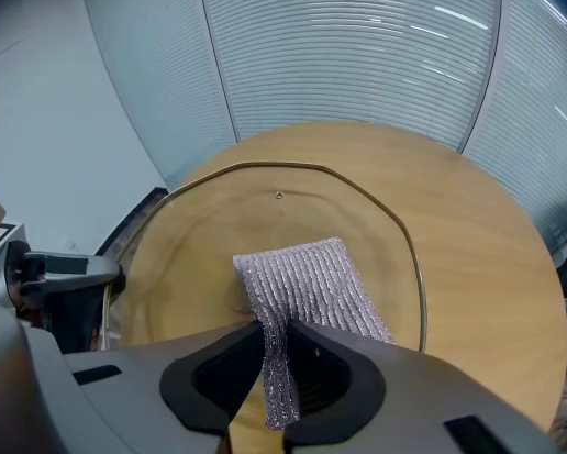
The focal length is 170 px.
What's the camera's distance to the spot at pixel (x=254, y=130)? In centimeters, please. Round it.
~80 centimeters
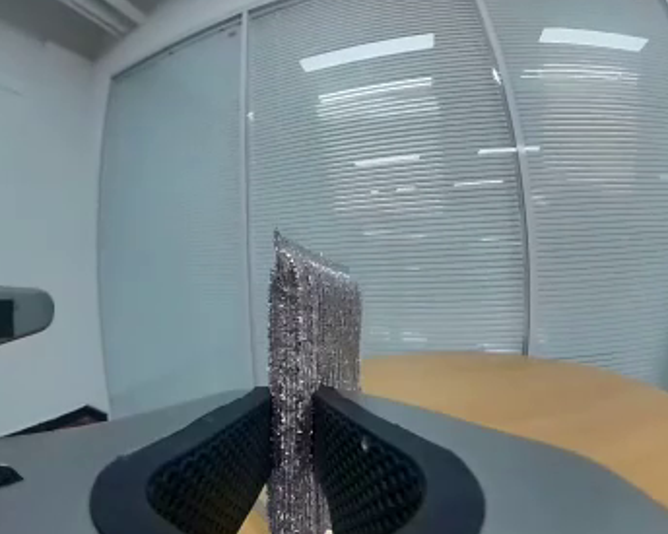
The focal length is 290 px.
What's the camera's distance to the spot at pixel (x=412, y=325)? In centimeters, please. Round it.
~103 centimeters
